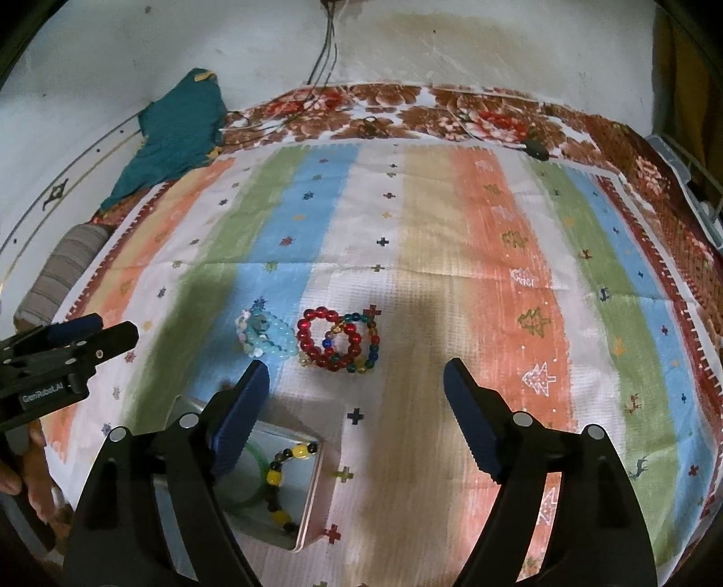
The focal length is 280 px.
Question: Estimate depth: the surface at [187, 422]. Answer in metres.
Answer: Close to 0.070 metres.

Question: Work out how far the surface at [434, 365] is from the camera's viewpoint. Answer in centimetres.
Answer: Roughly 25.8 centimetres from the viewpoint.

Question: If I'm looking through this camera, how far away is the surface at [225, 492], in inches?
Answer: 7.5 inches, roughly.

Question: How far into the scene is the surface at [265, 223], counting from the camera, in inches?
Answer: Roughly 16.8 inches.

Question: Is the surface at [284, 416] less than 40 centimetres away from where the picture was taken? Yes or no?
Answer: yes

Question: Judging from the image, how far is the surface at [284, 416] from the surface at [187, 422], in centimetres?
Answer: Best guess: 19.1 centimetres.

